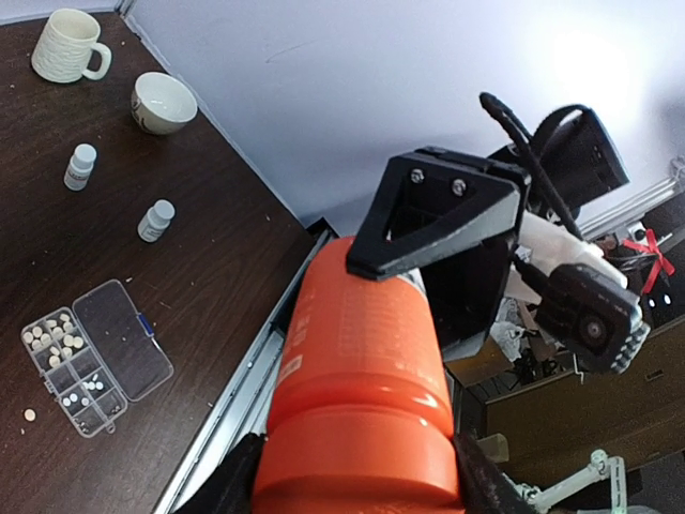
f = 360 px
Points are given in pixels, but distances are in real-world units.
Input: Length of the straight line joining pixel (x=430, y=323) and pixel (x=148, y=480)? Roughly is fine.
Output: 14 in
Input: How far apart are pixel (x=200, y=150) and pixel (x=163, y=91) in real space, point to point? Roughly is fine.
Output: 5 in
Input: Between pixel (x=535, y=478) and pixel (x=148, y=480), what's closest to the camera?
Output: pixel (x=148, y=480)
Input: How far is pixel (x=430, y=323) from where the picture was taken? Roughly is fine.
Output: 5 in
